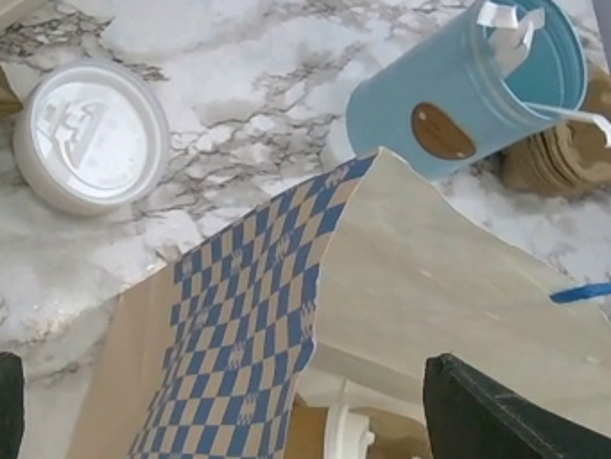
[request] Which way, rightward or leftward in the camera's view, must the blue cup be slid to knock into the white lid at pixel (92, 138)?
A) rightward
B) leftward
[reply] B
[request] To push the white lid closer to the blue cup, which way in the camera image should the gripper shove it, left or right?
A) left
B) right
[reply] B
